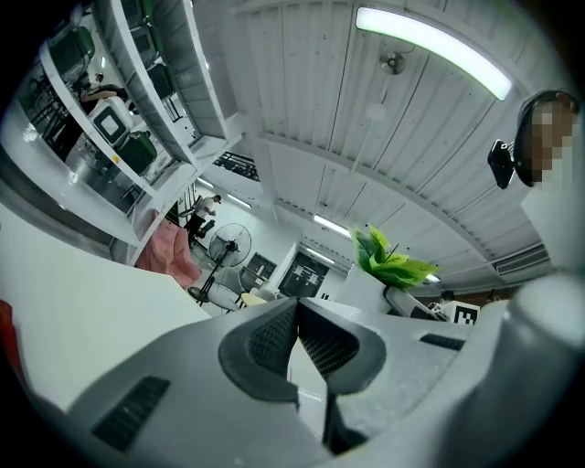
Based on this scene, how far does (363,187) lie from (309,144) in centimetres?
110.7

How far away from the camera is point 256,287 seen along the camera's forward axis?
3745 mm

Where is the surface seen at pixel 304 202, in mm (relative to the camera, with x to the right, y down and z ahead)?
(258, -712, 3415)

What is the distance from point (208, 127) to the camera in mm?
1099

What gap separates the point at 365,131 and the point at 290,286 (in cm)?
476.0

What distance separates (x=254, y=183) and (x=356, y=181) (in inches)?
119.63

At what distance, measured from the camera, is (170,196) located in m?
1.207

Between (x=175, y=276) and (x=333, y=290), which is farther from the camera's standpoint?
(x=333, y=290)

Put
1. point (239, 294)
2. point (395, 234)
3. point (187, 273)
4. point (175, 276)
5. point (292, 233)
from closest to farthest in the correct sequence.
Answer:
1. point (175, 276)
2. point (187, 273)
3. point (239, 294)
4. point (395, 234)
5. point (292, 233)

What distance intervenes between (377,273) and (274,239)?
14.035 ft

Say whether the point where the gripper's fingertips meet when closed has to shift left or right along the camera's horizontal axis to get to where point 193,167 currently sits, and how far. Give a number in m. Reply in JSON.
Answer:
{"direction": "left", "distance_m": 1.174}

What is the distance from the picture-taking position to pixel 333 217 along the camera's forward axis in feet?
10.788

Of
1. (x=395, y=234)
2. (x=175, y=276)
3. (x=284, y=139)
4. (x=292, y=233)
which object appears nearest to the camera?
(x=175, y=276)

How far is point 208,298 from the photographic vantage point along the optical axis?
123.2 centimetres

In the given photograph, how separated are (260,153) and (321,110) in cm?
138.8

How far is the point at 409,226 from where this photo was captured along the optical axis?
2110 mm

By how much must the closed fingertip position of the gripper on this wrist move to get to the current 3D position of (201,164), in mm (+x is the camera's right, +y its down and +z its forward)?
(-886, -684, 974)

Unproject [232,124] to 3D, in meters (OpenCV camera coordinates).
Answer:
(-0.856, -1.467, 1.534)

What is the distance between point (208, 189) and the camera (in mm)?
4821

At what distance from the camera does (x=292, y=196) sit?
3426mm

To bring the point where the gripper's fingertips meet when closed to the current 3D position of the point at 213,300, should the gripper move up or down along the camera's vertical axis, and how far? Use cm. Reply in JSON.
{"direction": "down", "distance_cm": 68.4}

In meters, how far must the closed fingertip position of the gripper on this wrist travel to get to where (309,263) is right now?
5.064

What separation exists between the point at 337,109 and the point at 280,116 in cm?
88.5

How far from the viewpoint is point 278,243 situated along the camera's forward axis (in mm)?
4351

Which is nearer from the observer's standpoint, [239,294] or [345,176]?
[239,294]

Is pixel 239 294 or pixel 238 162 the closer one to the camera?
pixel 239 294

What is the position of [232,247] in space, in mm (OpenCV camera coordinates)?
(-1038, 279, 2188)
